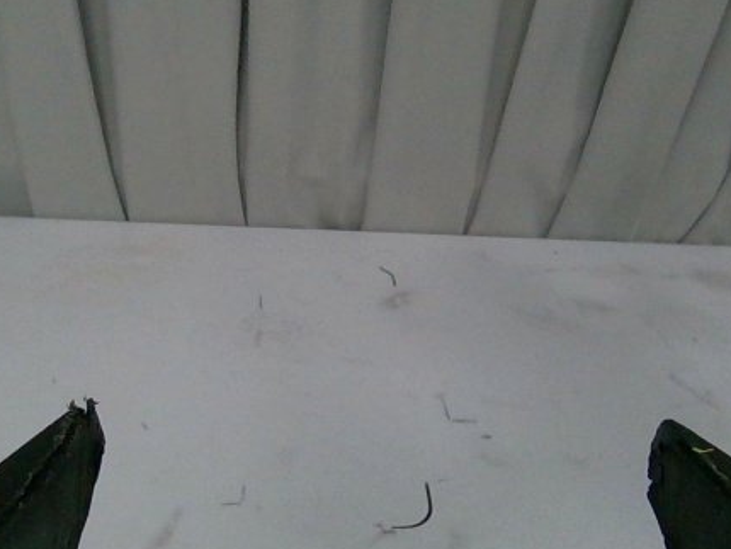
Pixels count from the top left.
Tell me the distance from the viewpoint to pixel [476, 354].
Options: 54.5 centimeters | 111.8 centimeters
54.5 centimeters
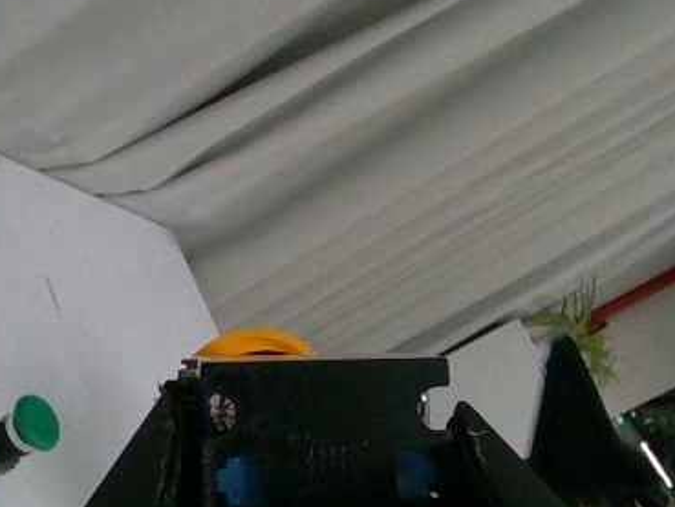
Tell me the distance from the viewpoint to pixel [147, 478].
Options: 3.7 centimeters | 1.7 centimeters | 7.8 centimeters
7.8 centimeters
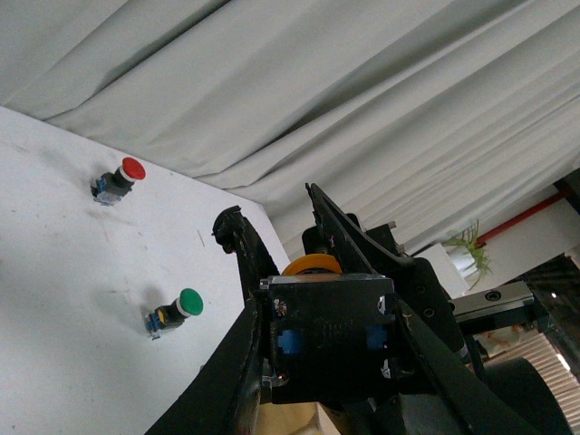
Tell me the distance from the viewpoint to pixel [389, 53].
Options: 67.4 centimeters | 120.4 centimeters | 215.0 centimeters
67.4 centimeters
